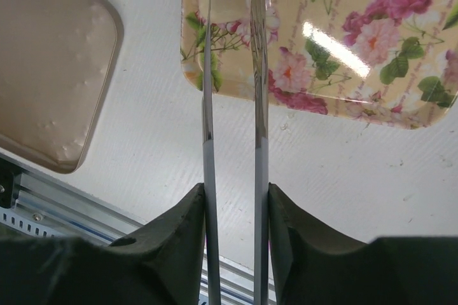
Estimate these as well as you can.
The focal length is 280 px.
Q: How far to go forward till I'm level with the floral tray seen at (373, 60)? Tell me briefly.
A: The axial distance from the jaws to the floral tray seen at (373, 60) is 10.9cm.
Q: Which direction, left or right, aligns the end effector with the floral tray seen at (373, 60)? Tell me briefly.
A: To grasp the floral tray seen at (373, 60), the jaws have to slide right.
